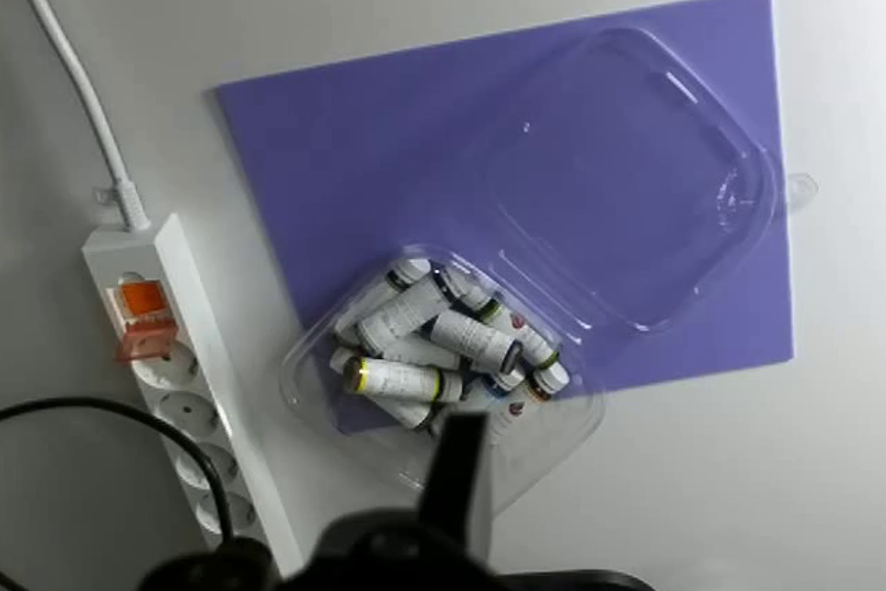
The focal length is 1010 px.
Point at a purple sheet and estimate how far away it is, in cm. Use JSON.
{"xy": [357, 128], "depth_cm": 60.8}
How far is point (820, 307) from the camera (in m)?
0.701
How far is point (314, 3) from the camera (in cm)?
57.0
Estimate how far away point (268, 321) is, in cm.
67.5
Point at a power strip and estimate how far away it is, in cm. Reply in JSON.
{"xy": [185, 381], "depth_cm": 65.4}
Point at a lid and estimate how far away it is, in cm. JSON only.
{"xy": [619, 166], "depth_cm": 63.2}
